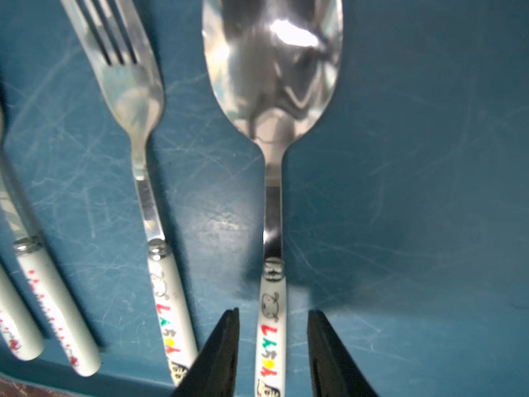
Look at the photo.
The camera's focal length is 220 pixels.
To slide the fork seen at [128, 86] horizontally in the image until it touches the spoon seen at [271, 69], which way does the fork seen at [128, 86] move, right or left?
right
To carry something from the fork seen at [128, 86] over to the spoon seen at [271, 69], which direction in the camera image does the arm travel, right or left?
right
